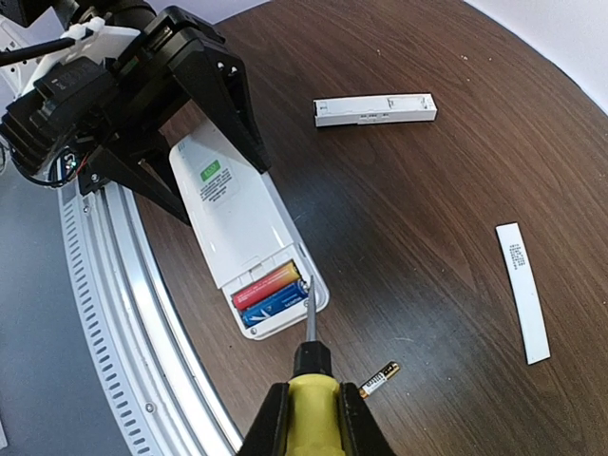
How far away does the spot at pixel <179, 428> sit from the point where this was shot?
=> approx. 26.1 cm
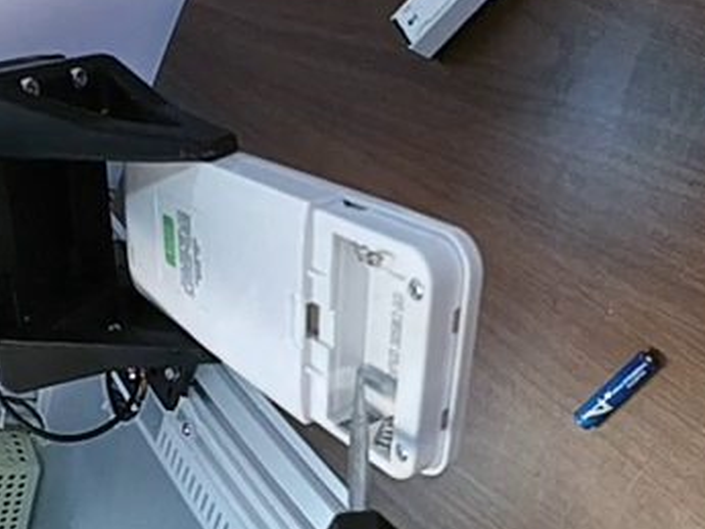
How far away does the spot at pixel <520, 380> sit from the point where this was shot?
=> approx. 32.2 cm
